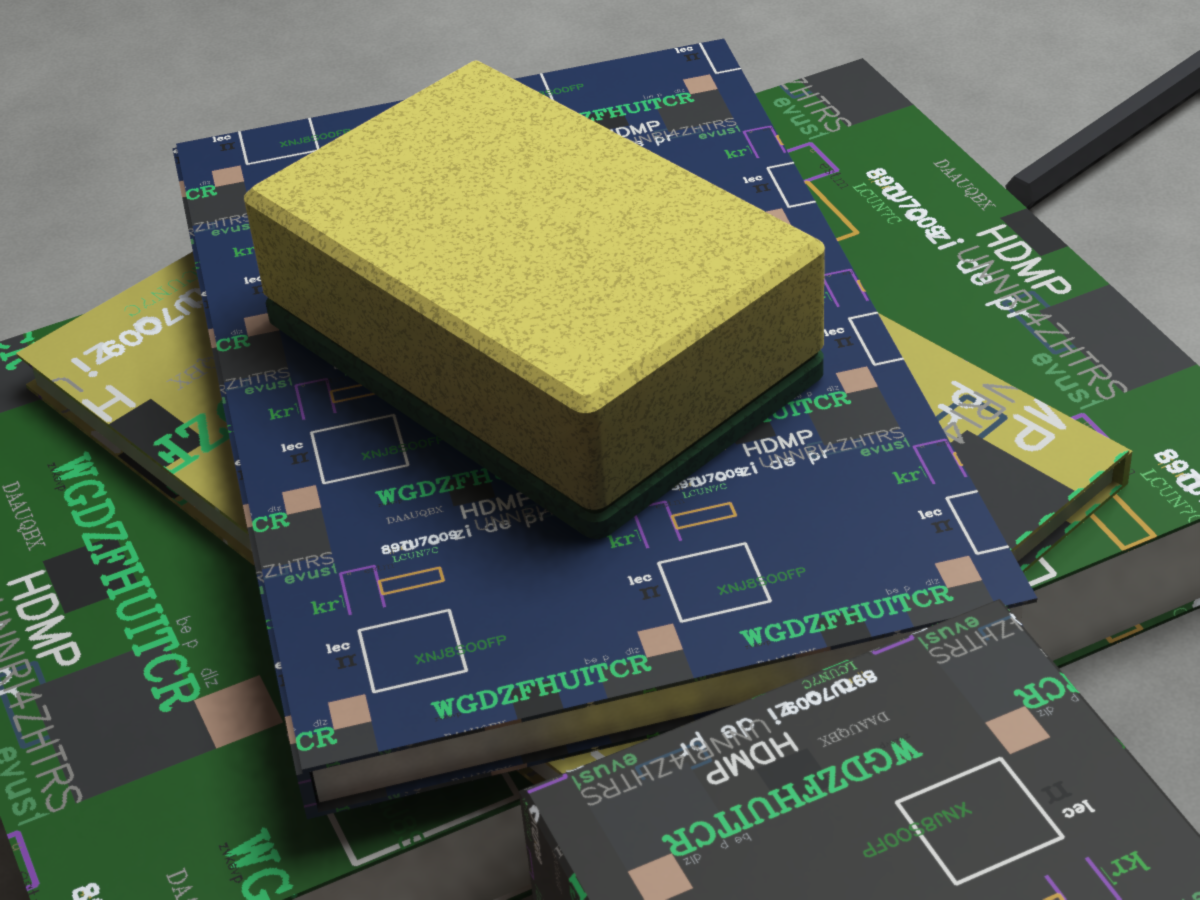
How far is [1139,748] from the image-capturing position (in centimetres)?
40.7

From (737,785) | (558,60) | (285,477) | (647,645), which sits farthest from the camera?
(558,60)

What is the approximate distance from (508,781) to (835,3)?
29.2 centimetres

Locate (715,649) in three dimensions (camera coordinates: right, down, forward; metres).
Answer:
(0.019, 0.032, 0.367)

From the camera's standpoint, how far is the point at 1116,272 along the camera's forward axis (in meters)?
0.507

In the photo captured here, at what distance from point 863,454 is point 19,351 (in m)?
0.174

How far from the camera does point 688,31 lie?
1.943 feet

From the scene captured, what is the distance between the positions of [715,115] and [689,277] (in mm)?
101

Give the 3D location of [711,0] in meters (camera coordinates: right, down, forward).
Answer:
(0.030, -0.120, 0.603)

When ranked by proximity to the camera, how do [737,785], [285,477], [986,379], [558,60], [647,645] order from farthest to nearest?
[558,60]
[986,379]
[285,477]
[647,645]
[737,785]

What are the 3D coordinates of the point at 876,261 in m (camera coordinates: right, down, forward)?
(0.058, -0.040, 0.474)

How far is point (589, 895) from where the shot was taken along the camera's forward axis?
10.68 inches

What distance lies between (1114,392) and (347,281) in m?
0.151

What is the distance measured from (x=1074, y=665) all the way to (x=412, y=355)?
13.6 cm

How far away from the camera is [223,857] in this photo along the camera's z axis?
0.369 m

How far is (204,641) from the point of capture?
40.5cm

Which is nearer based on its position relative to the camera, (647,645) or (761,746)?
(761,746)

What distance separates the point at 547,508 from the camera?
0.392 metres

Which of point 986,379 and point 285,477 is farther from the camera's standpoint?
point 986,379

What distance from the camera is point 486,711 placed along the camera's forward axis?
36.0cm

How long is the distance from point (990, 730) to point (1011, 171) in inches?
10.86

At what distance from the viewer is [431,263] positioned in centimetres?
39.5

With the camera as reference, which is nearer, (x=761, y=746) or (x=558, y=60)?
(x=761, y=746)
